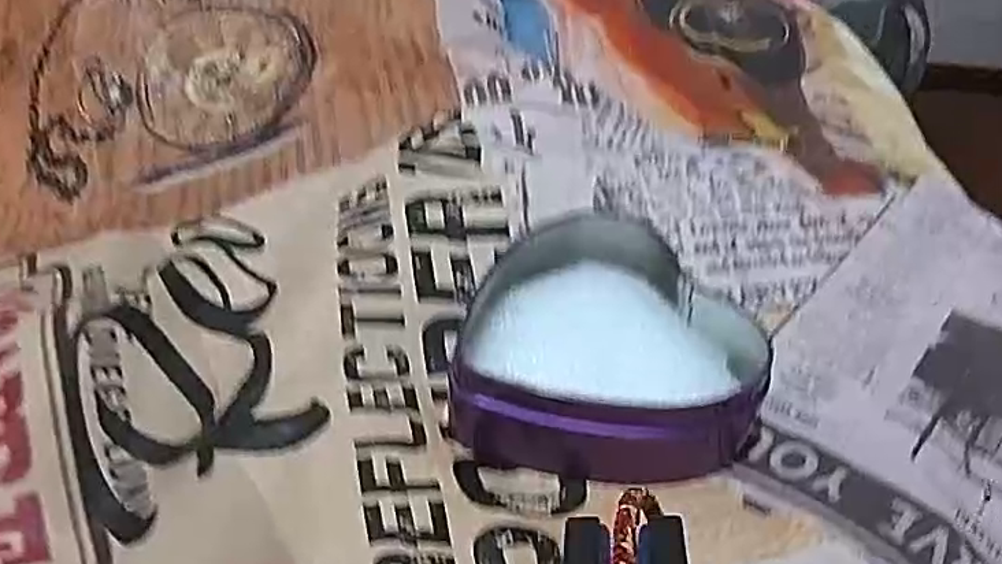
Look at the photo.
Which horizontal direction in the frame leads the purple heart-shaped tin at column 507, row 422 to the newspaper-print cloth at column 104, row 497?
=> left
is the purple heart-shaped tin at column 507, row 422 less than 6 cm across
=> nope
